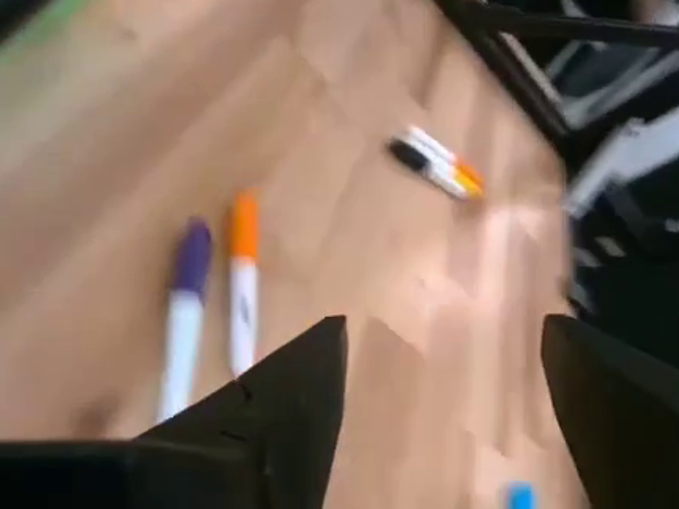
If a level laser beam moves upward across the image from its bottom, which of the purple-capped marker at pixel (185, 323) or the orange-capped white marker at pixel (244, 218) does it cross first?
The purple-capped marker.
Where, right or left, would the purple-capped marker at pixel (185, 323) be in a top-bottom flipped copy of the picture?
Left.
